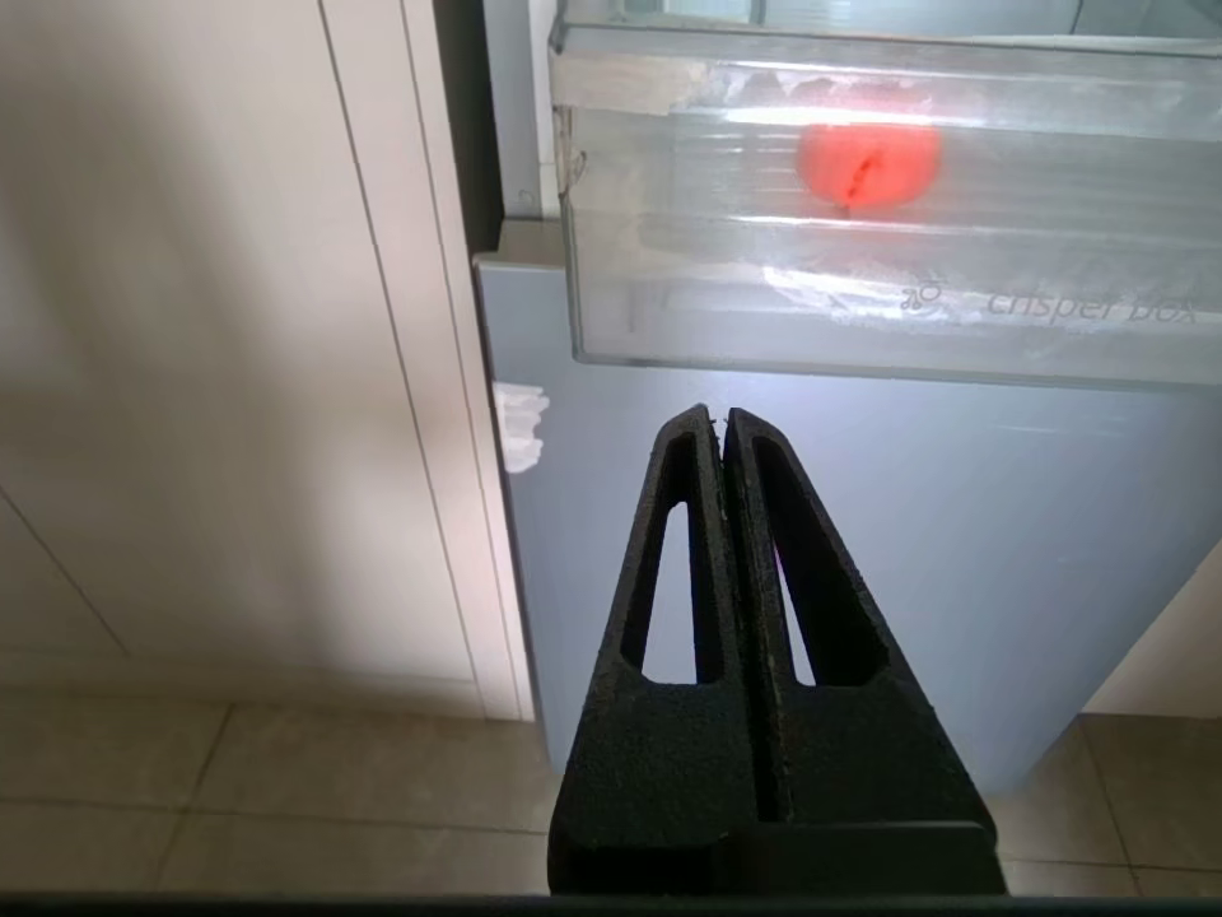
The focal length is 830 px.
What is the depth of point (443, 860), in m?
1.01
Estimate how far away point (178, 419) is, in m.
0.76
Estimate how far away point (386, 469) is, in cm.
79.9
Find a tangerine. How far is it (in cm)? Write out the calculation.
Location: (868, 163)
Edge pixels: (868, 124), (868, 212)
Span in pixels = 212 - 124 = 88 px
True span ≈ 3.4 cm
Depth = focal length × true span / span in pixels = 830 × 3.4 / 88 = 32.1 cm
